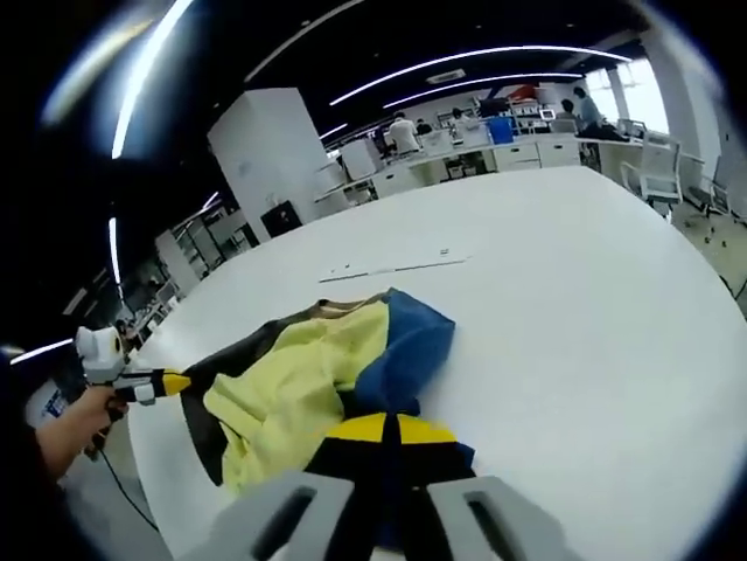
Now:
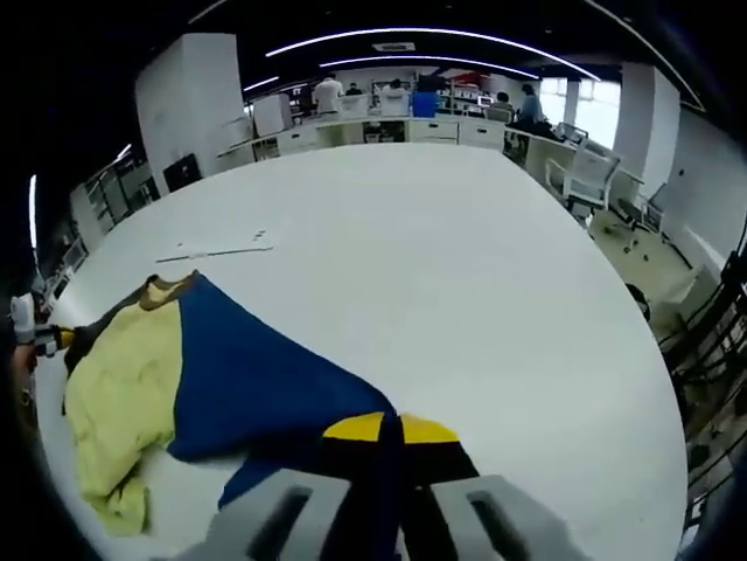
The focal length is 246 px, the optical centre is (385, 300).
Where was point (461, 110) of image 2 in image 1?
[527, 127]
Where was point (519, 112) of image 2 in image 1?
[582, 119]
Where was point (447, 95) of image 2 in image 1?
[510, 115]
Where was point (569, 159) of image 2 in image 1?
[638, 157]
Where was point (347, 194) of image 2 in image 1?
[497, 219]
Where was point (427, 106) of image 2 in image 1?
[505, 132]
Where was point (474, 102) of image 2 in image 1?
[537, 117]
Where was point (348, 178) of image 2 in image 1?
[487, 206]
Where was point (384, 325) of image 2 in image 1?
[579, 300]
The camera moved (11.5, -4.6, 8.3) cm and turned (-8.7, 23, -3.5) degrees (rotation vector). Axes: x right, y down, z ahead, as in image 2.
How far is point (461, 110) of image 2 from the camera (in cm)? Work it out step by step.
Match in image 1: (527, 127)
Lens distortion: too large to triangulate
Depth ≈ 401.6 cm
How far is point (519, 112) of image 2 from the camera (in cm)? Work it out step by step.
Match in image 1: (582, 119)
Lens distortion: too large to triangulate
Depth ≈ 267.5 cm
